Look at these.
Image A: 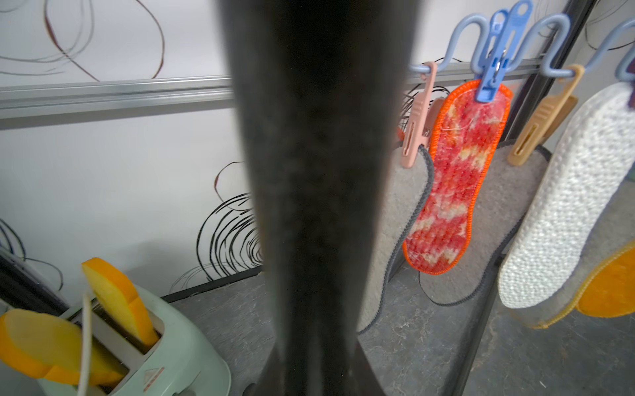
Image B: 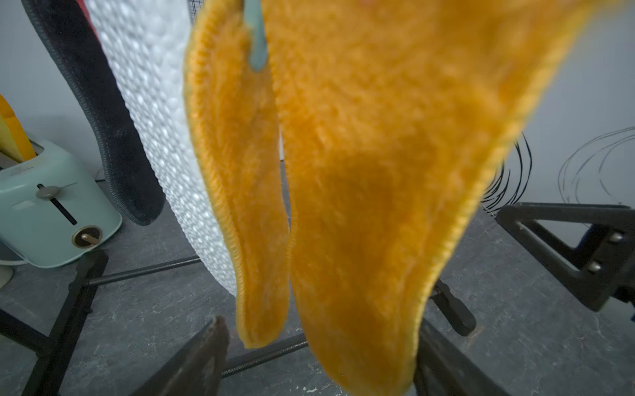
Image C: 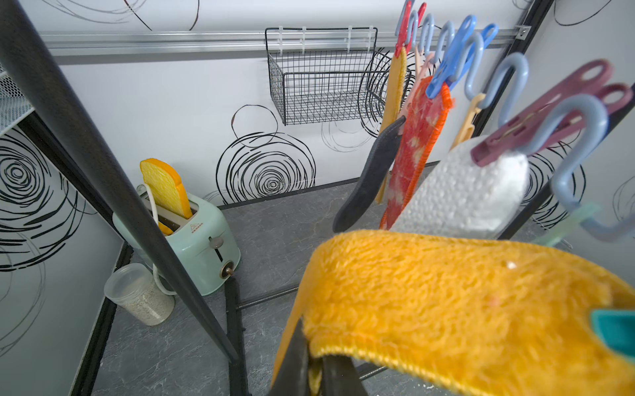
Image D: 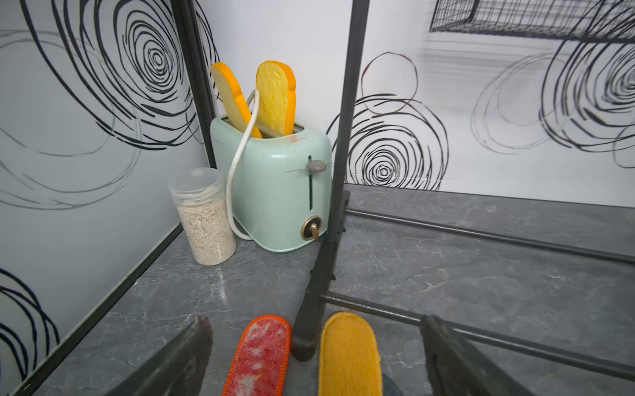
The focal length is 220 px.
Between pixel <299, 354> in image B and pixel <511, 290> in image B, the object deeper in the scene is pixel <511, 290> in image B.
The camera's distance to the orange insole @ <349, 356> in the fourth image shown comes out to 0.232 metres.
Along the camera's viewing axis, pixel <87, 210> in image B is 0.381 metres out.
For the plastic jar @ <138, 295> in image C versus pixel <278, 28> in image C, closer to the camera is the plastic jar @ <138, 295> in image C.
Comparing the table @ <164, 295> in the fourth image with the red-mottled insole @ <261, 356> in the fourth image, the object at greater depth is the table.
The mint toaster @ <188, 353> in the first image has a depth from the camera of 0.281 metres.
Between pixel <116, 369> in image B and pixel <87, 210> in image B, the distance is 0.249 metres.
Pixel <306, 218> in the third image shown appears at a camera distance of 0.654 metres.
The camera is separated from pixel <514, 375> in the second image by 0.330 metres.
